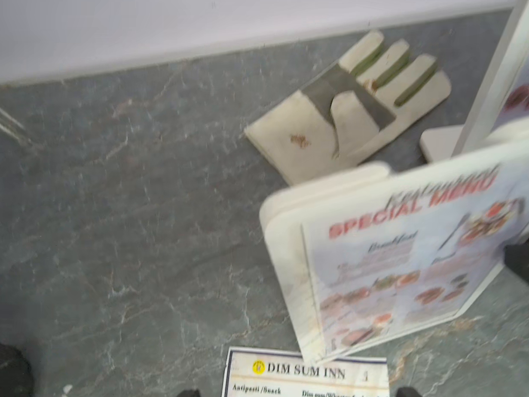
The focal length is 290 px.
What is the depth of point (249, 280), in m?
0.325
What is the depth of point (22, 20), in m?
0.395
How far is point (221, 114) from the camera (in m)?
0.400
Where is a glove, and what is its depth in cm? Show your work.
Pixel: (352, 110)
Edges: (321, 73), (380, 148)
Apparent size = √((380 - 321)² + (148 - 73)²) = 95 px
Real size ≈ 13.5 cm
Distance = focal length × real size / apparent size = 290 × 13.5 / 95 = 41.2 cm
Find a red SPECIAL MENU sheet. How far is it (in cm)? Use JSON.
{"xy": [406, 252], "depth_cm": 16.3}
